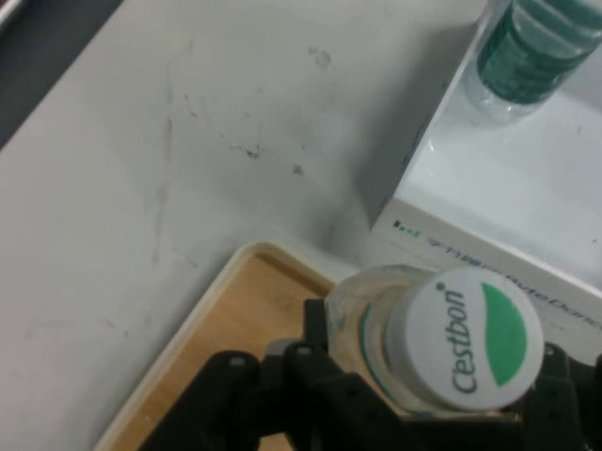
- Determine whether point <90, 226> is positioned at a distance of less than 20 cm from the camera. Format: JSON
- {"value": false}
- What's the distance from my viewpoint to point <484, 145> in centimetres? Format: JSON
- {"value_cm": 42.6}
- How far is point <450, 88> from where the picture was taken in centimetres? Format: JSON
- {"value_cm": 34.7}
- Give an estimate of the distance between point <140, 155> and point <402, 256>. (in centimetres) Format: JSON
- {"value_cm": 20.2}
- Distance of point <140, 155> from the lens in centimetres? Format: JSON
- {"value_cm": 41.5}
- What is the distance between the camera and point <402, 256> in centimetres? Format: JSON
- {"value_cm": 40.3}
